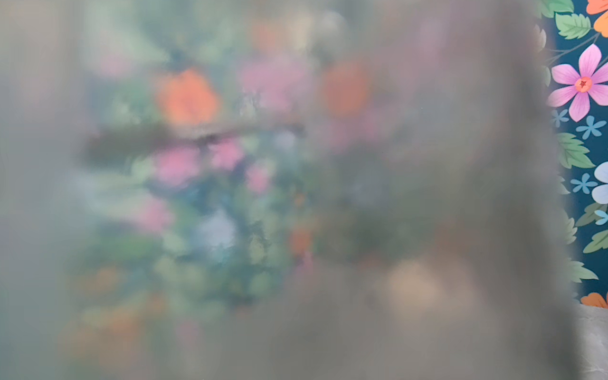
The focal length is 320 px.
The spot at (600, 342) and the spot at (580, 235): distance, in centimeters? 17.1 cm
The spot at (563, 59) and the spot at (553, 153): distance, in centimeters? 13.3 cm
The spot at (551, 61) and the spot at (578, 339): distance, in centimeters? 40.1 cm
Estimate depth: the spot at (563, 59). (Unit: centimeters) 50.5 cm
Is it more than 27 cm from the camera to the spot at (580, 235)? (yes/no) yes
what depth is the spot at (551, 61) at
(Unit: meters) 0.513 m
